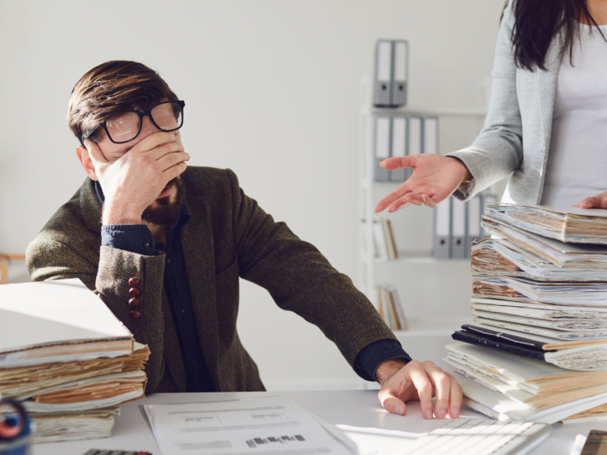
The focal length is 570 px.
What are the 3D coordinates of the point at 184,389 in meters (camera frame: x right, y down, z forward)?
(-0.24, 0.32, 1.12)

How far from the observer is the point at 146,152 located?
3.36 feet

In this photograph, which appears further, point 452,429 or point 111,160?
point 111,160

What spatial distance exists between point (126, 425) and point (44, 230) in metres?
0.51

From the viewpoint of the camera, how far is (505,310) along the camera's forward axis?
0.85 m

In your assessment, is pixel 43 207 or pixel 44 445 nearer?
pixel 44 445

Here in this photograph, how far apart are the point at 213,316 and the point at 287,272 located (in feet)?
0.57

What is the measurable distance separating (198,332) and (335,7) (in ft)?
7.99

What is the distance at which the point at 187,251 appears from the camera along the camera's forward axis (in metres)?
1.13

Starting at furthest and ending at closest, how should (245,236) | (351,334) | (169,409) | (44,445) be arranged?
(245,236), (351,334), (169,409), (44,445)

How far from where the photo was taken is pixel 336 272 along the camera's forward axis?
1.15m

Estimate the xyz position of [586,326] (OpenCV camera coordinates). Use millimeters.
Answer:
(378, 133, 790)

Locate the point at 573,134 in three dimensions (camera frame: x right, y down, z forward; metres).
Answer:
(0.54, -0.19, 1.18)

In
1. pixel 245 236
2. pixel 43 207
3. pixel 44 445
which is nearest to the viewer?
pixel 44 445

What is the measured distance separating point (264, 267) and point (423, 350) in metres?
2.15

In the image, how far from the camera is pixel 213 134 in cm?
304

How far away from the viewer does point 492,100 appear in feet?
4.17

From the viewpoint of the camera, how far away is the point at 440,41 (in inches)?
125

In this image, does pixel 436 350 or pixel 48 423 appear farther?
pixel 436 350

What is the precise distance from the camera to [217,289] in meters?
1.22

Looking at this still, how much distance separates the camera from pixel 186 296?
3.73 feet

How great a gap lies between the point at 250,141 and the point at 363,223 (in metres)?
0.75

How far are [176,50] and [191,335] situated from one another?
7.27 ft
